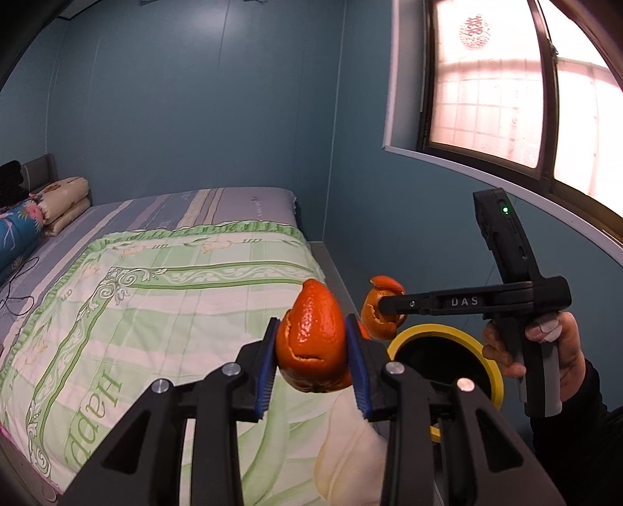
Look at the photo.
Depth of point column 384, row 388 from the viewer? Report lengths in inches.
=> 3 in
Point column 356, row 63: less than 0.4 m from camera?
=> no
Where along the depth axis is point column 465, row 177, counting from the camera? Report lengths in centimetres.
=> 51 cm
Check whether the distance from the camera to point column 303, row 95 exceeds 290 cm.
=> no
